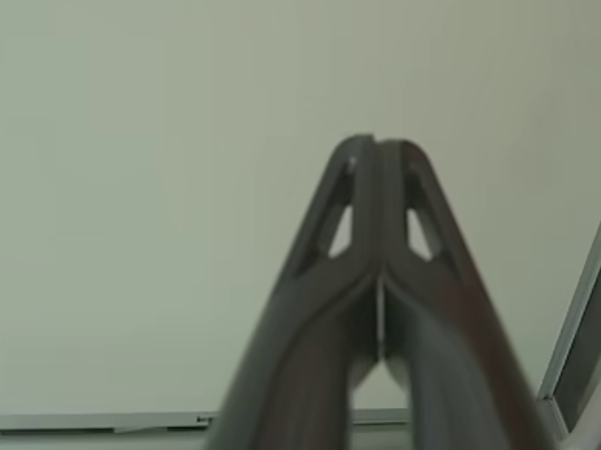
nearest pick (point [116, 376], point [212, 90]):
point [212, 90]
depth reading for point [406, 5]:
631 millimetres
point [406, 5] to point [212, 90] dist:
188 millimetres
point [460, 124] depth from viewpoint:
711 millimetres
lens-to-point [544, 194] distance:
771 millimetres
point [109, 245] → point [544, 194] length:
440 millimetres
